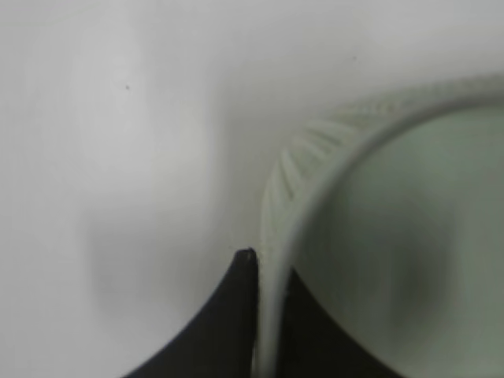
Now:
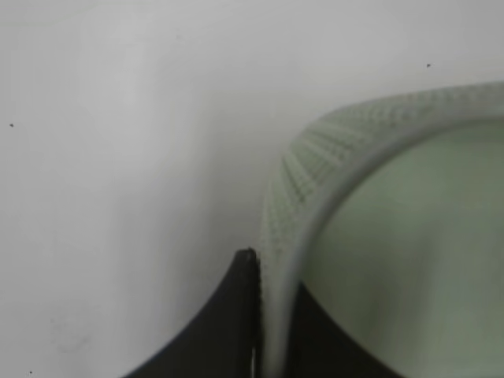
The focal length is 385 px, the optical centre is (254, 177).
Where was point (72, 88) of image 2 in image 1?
out of view
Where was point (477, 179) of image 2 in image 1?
out of view
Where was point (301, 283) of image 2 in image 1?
on the gripper
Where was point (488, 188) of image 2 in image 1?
out of view
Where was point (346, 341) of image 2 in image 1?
on the gripper
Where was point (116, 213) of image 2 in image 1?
out of view
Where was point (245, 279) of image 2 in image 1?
on the gripper
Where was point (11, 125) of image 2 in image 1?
out of view
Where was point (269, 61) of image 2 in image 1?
out of view
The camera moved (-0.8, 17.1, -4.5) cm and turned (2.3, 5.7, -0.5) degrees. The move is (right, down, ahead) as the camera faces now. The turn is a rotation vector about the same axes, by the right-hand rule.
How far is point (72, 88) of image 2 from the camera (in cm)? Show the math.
Match in image 1: out of view, so can't triangulate
Estimated depth: about 20.8 cm
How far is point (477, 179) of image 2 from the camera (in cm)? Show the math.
Match in image 1: out of view, so can't triangulate
Estimated depth: about 15.8 cm
